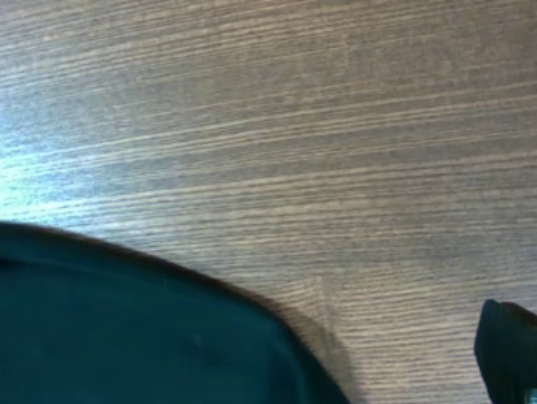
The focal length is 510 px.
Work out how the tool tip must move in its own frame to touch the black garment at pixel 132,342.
51 millimeters to the left, then 104 millimeters down, then 93 millimeters forward
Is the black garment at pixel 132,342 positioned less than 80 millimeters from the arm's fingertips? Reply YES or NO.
NO
